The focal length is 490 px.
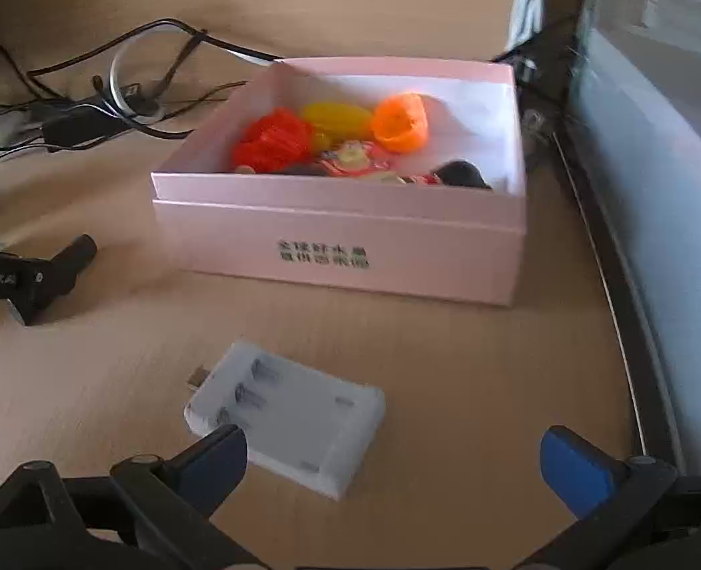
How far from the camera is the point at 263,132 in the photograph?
12.73 inches

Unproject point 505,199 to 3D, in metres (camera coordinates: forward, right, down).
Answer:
(0.221, 0.070, -0.040)

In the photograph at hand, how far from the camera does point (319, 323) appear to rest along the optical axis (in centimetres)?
26.5

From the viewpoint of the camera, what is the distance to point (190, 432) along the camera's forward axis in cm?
21.8

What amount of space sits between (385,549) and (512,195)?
0.527 ft

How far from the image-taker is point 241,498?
19.4 cm

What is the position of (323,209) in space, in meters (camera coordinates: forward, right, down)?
(0.246, -0.014, -0.037)

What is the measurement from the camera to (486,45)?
41.2 centimetres

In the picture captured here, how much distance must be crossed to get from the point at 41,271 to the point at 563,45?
1.412ft

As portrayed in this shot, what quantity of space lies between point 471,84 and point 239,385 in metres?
0.288

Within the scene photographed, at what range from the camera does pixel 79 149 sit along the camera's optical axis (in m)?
0.446

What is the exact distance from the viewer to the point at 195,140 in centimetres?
29.4

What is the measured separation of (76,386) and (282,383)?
0.119 meters

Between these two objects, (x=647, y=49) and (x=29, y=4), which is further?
(x=29, y=4)

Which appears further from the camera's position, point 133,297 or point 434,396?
point 133,297

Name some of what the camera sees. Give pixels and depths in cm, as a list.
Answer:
- white battery charger [285, 417]: 20.8 cm

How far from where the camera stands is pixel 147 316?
0.275 metres

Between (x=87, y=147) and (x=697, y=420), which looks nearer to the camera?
(x=697, y=420)
